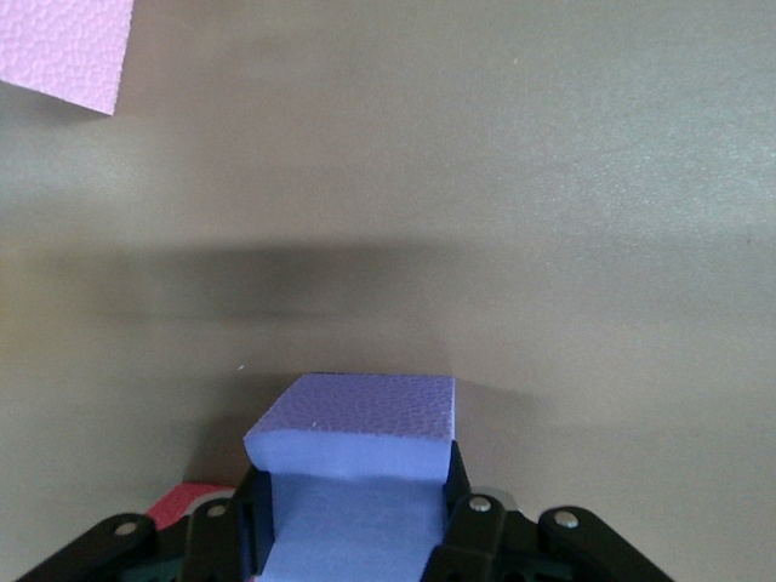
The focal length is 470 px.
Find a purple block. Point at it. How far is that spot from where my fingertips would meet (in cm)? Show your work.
Where the fingertips would meet: pixel (359, 463), depth ≈ 16.4 cm
Purple block: pixel (337, 424), depth ≈ 13.5 cm
Ahead = object depth − fingertip depth = 13.5 − 16.4 = -2.9 cm
Right of the fingertips ≈ -0.5 cm
Down from the fingertips ≈ -2.2 cm
Straight-line distance = √(ahead² + right² + down²) = √((-2.9)² + (-0.5)² + (-2.2)²) = 3.7 cm
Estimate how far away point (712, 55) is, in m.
0.150
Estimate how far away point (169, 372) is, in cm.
20.4
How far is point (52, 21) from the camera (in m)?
0.155
